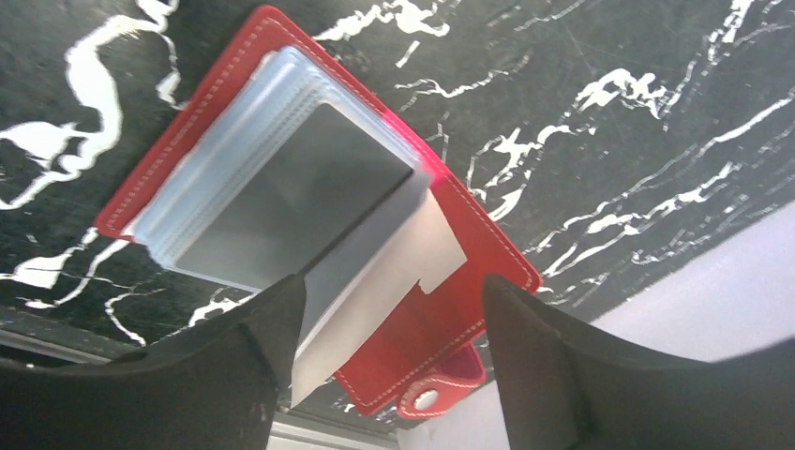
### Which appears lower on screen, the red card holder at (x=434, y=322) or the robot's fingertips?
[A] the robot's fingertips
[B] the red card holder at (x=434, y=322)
[B]

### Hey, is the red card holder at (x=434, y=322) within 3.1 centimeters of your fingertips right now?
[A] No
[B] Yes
[A]

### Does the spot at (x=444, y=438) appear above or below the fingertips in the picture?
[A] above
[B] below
[B]

